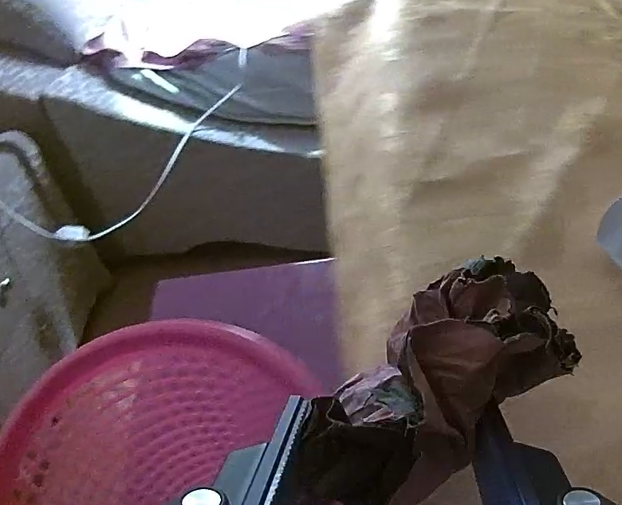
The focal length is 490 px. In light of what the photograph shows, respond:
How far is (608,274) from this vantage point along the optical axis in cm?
15.4

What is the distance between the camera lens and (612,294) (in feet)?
0.486

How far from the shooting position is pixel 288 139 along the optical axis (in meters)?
0.804

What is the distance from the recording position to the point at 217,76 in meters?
0.777

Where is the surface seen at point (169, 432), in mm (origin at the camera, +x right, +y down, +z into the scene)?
(-82, 99, 256)

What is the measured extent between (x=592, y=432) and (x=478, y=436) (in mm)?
54

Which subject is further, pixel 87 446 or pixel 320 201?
pixel 320 201

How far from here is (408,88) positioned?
0.249m

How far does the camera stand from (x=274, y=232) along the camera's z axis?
93.2cm

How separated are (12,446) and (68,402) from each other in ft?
0.139

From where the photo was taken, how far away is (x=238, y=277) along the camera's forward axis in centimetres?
49.7

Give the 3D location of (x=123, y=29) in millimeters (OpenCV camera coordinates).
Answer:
(-360, -413, 805)

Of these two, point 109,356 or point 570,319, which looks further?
point 109,356

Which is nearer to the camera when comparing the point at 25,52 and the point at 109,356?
the point at 109,356

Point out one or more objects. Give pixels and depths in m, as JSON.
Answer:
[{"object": "pink basket", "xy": [85, 399], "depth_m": 0.245}]

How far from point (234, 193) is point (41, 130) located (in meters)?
0.393

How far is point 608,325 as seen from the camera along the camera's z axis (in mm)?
141

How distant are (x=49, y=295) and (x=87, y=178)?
8.96 inches
